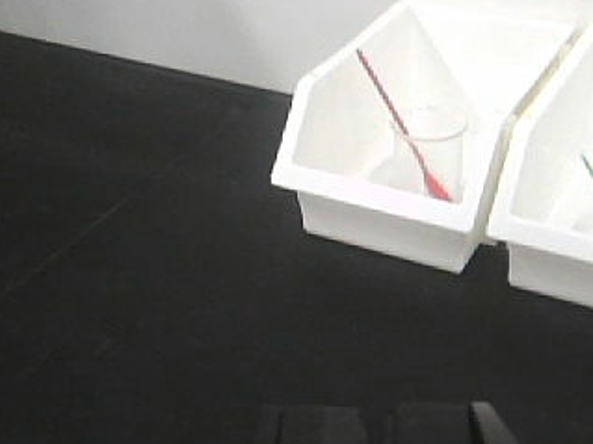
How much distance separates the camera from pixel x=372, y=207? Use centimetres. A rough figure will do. About 61cm from the camera.
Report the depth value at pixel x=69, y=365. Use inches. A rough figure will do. Close to 23in.
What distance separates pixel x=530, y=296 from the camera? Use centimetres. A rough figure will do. Estimated at 61cm.
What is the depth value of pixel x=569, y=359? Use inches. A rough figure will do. 22in or so.
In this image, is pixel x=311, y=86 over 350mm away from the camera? Yep
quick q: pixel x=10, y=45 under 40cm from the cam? Nope
